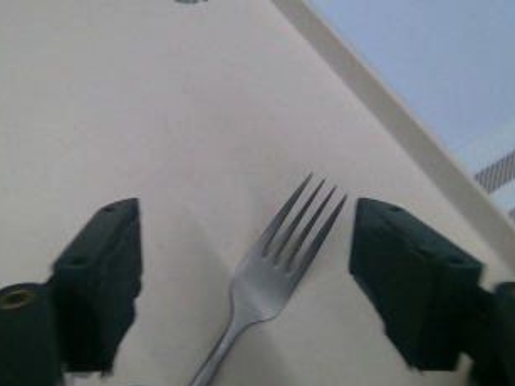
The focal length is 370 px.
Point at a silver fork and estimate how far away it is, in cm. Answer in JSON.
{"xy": [267, 277], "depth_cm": 15.4}
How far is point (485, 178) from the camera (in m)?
0.176
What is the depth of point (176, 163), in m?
0.174
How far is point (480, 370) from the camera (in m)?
0.065
